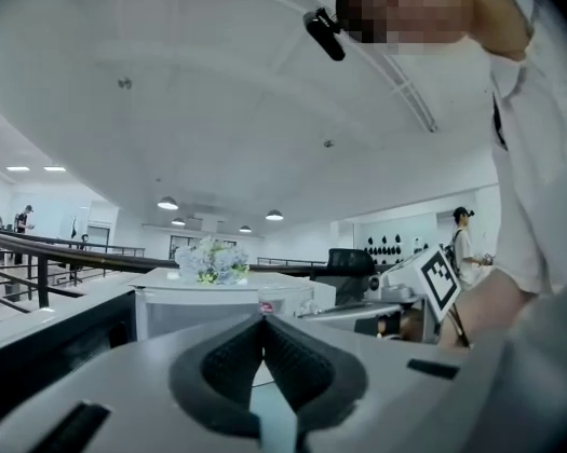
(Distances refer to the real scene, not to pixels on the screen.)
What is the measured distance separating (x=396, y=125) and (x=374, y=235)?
12.282ft

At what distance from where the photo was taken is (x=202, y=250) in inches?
11.37

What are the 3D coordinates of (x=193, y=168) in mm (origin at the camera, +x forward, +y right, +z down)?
(4172, -2562, -1709)

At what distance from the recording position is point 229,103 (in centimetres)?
243.0

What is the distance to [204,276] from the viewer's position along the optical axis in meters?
0.277

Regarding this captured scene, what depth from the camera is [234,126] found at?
2.999 m

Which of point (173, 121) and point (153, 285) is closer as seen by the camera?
point (153, 285)

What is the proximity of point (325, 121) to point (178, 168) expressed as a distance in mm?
4027

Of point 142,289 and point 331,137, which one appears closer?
point 142,289

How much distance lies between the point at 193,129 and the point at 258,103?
1.510 meters

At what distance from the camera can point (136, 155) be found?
3.102 m

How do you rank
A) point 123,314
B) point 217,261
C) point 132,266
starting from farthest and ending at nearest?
point 132,266
point 217,261
point 123,314

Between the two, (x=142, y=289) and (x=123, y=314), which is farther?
(x=142, y=289)

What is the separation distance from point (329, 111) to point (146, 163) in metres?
4.710

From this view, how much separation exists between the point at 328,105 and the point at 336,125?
1.772ft

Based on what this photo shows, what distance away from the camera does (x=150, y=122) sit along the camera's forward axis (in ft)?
7.748

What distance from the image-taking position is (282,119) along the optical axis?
2.901 m

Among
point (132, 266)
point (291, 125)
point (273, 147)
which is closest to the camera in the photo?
point (132, 266)

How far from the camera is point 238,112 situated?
2671 millimetres

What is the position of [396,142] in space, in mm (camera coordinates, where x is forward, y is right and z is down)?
(3073, 2534, -1853)

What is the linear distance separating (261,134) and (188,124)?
5.146ft

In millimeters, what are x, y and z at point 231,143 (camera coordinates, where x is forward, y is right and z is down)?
(3478, -1181, -1957)

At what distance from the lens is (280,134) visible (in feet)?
10.810
